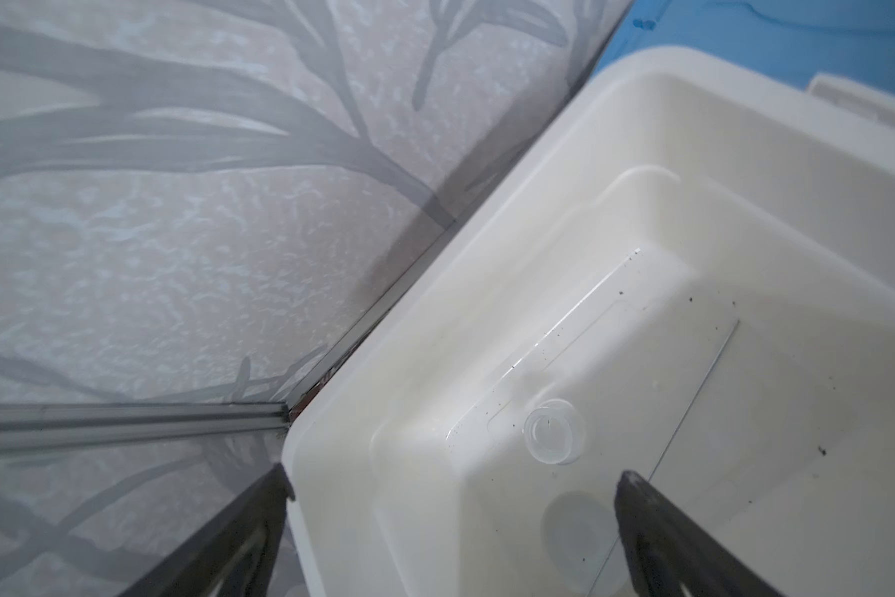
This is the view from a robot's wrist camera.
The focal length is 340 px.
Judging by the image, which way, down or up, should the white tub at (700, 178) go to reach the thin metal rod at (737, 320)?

down

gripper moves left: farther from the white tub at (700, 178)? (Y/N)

Y.

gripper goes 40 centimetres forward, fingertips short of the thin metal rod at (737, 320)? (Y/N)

N.

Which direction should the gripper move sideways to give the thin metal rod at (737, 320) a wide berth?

left

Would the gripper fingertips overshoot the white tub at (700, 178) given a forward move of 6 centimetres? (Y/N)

N.

